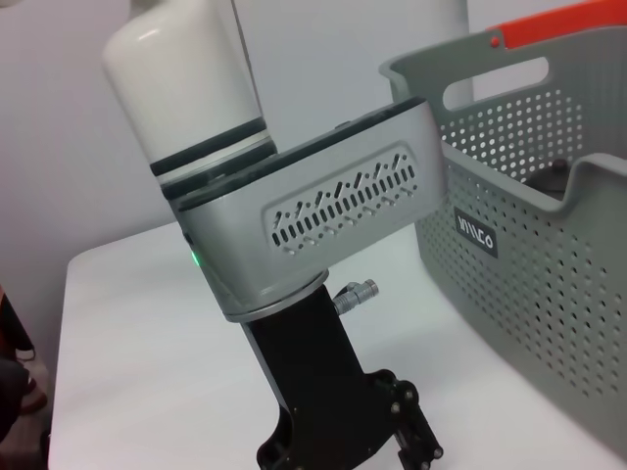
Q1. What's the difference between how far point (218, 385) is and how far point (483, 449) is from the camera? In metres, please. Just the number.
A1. 0.106

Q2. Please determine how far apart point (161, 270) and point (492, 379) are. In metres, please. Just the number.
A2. 0.401

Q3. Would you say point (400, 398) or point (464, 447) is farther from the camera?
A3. point (464, 447)

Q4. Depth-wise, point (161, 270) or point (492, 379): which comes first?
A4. point (492, 379)

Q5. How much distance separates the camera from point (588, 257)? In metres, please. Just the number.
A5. 0.307

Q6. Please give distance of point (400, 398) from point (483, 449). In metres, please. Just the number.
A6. 0.113

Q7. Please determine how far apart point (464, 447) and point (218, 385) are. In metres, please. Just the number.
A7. 0.204

